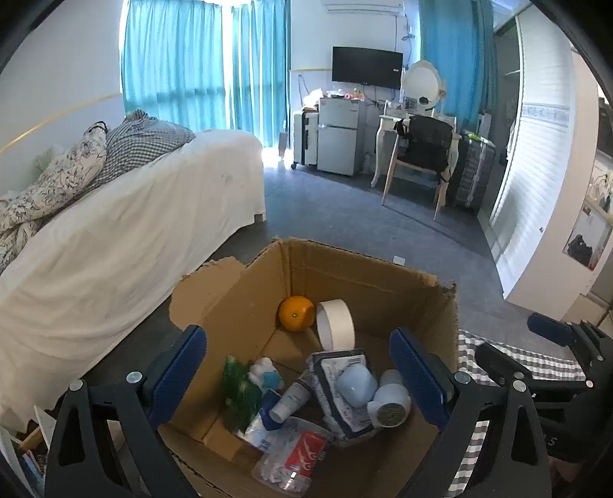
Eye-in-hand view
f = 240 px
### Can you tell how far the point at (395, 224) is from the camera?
Around 5.1 ft.

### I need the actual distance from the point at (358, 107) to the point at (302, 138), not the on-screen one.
The distance is about 2.2 ft.

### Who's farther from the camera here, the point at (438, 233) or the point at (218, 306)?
The point at (438, 233) is the farther one.

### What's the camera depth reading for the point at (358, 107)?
I'd estimate 5.8 ft.

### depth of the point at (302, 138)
Maybe 7.2 ft.

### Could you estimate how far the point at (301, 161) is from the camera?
The camera is 7.8 ft from the point at (301, 161).

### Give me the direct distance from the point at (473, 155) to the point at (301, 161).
I'd say 5.7 ft.

